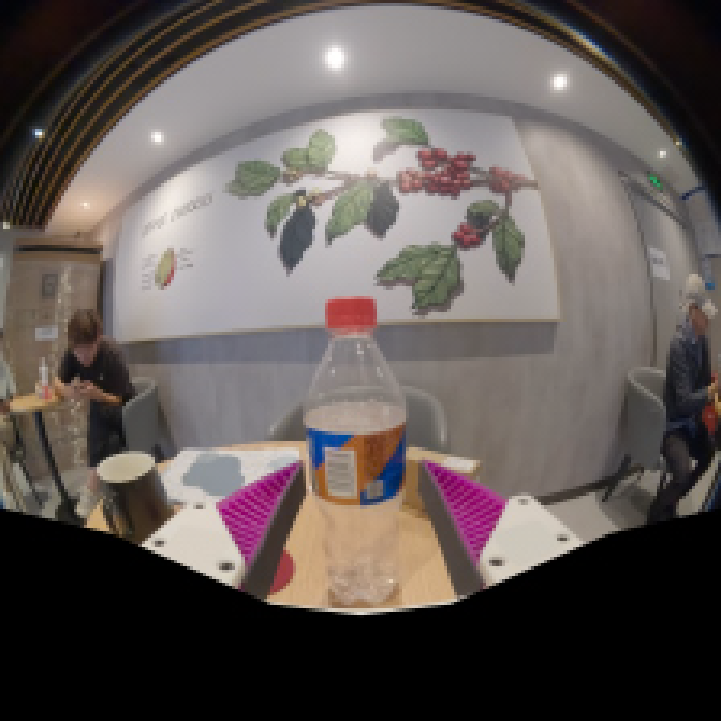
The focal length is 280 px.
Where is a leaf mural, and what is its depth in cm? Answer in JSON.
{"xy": [352, 207], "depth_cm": 118.1}
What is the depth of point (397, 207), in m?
1.147
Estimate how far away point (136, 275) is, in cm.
150.2
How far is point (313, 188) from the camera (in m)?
1.198
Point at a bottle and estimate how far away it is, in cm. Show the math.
Pixel: (355, 410)
Opposite edges: (310, 450), (403, 450)
Span in the image = 403 - 310 = 93 px
Actual span ≈ 5.3 cm
Depth = focal length * actual span / span in the image = 280 * 5.3 / 93 = 16.0 cm
